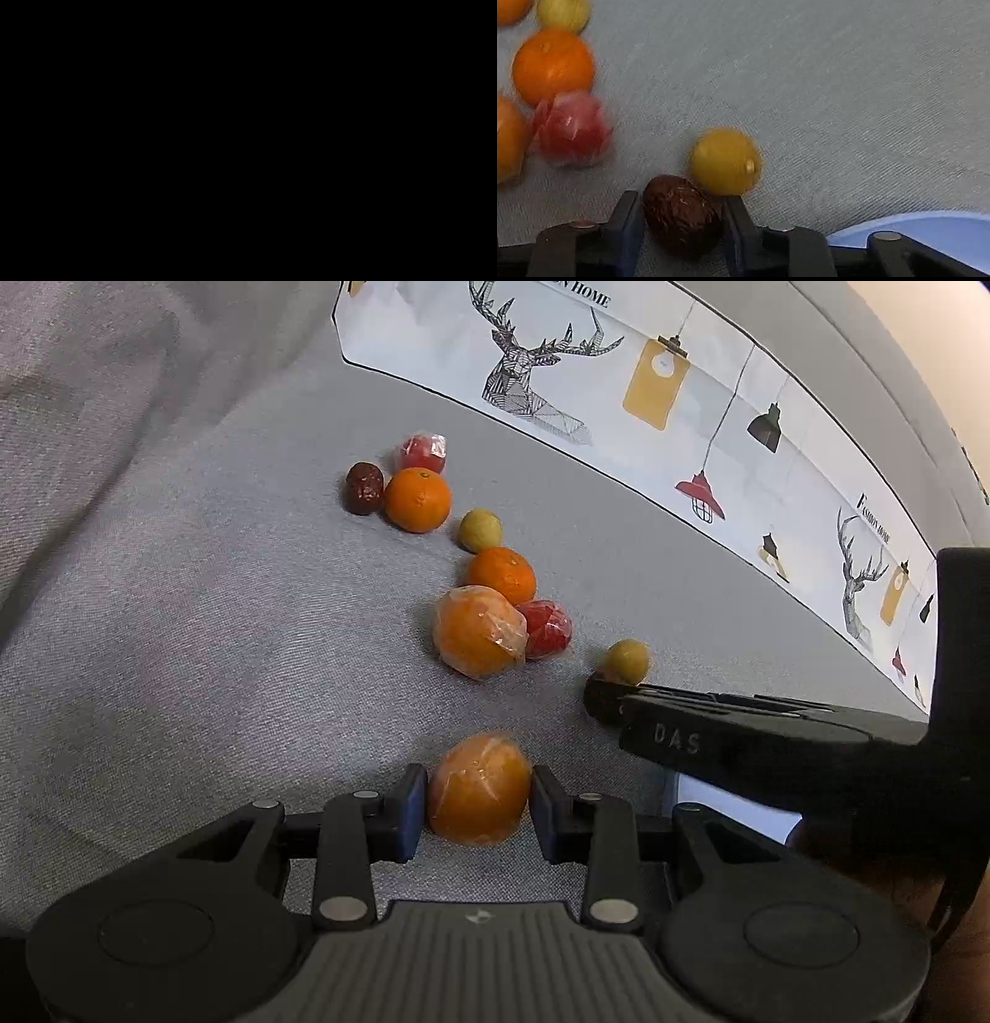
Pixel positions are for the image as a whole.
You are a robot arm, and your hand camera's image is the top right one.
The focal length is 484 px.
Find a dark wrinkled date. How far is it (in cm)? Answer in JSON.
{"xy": [680, 221], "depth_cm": 15.2}
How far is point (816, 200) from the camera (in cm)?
17.9
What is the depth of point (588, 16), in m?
0.232
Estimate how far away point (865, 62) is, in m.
0.218
